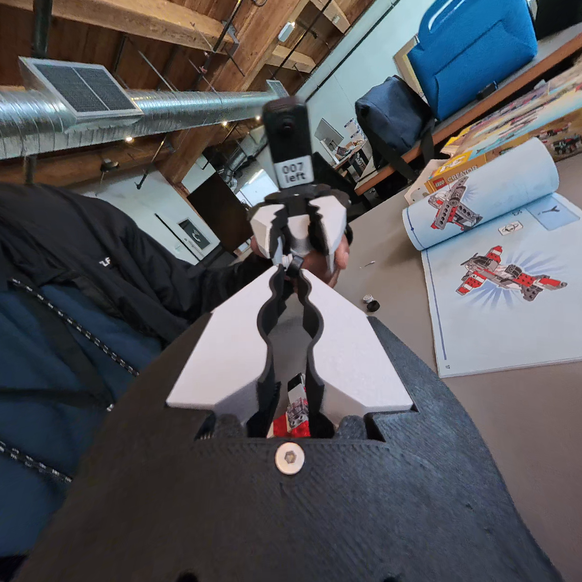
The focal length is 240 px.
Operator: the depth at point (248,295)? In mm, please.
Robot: 106 millimeters
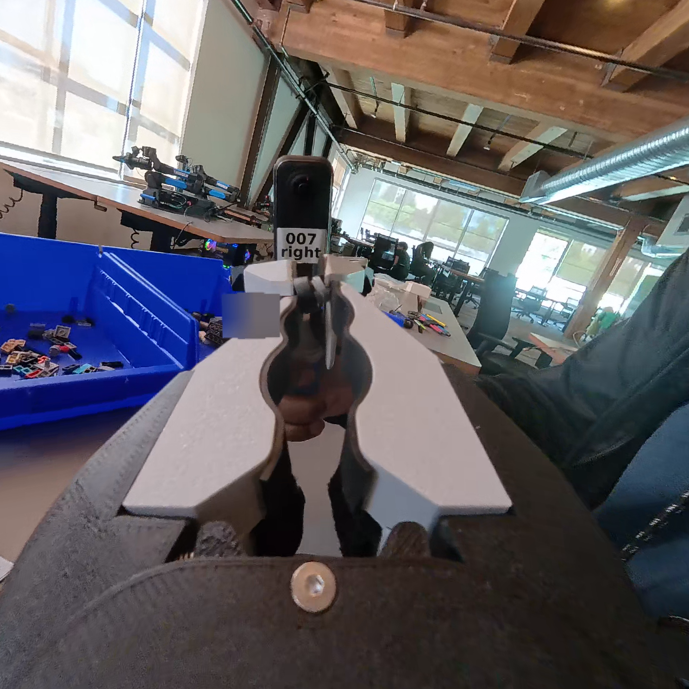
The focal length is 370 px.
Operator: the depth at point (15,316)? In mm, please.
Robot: 457 millimeters
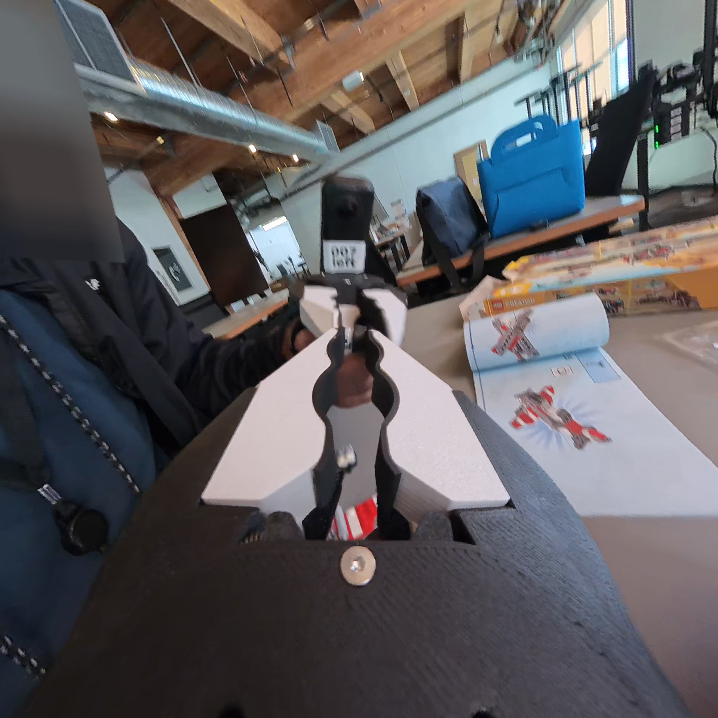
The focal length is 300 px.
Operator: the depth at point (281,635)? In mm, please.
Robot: 43 millimeters
